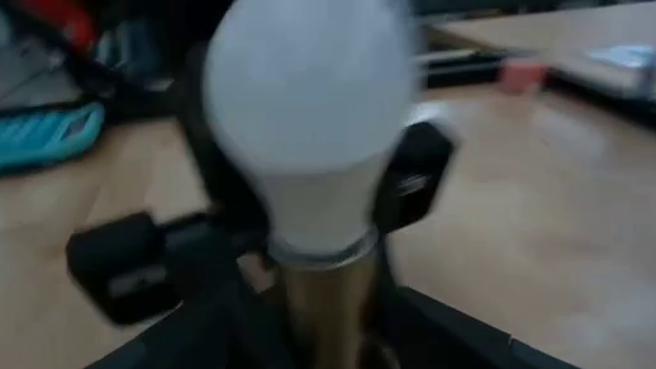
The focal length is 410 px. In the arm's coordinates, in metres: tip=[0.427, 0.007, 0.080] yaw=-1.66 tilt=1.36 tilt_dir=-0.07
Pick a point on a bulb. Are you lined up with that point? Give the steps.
Bulb: pixel (310, 121)
Where the gripper would land if it went straight down: below the image
Offset right in the image ~ 0.003 m
Offset up in the image ~ 0.020 m
Image right, in the arm's axes = (cos(yaw), sin(yaw)) = (cos(-1.66), sin(-1.66)) = (-0.089, -0.996)
Image up, in the arm's axes = (-sin(yaw), cos(yaw)) = (0.996, -0.089)
Move = offset right * image right + offset up * image up = 0.003 * (-0.089, -0.996) + 0.020 * (0.996, -0.089) = (0.020, -0.005) m
Target = tip + move = (0.427, 0.007) + (0.020, -0.005) = (0.447, 0.002) m
Distance to move = sqrt(0.020**2 + (-0.005)**2) = 0.021 m
Lined up (within 0.02 m)? 0.021 >= 0.02, so no
